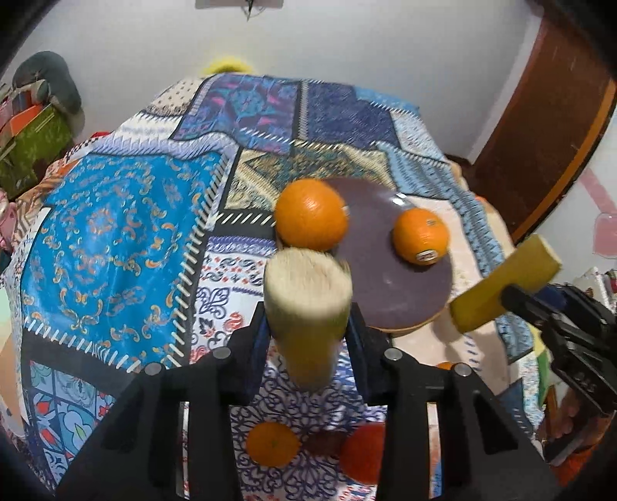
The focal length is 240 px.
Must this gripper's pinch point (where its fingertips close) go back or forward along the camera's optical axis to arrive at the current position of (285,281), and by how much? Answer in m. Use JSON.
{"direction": "back", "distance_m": 0.044}

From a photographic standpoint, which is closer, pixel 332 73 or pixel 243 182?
pixel 243 182

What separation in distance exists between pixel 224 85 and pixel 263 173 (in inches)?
10.26

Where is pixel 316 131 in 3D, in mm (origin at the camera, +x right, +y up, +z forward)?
(13, 204, 381)

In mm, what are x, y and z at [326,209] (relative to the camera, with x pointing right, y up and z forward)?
(13, 31, 188)

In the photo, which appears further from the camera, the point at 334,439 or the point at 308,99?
the point at 308,99

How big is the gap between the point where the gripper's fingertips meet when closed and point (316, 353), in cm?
3.0

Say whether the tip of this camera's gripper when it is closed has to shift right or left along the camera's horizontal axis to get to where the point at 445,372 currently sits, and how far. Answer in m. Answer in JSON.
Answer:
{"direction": "right", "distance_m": 0.050}

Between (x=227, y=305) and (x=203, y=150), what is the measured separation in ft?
0.675

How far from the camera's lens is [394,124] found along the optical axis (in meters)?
0.451

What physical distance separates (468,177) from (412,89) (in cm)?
103.6

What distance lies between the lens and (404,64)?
1.016 m

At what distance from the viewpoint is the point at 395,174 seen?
36.3 cm

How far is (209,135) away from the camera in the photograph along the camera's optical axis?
0.276 m

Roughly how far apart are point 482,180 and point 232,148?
2.225m

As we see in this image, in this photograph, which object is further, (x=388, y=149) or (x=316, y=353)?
(x=388, y=149)

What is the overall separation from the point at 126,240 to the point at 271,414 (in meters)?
0.193

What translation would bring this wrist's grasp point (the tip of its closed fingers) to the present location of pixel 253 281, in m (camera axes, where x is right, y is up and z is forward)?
(-0.047, 0.007, 0.066)

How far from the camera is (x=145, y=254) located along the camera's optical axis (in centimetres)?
18.6

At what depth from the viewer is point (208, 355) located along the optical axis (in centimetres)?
7.6

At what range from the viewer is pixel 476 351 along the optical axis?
195 mm

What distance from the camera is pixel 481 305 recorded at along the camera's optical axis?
0.144m

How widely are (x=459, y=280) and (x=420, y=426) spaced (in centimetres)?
25.7

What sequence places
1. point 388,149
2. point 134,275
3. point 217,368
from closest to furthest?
point 217,368, point 134,275, point 388,149

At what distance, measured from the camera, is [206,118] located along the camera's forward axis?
0.997 feet

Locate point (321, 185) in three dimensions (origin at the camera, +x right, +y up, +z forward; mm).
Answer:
(10, 54, 199)

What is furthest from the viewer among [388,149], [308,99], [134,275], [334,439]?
[308,99]
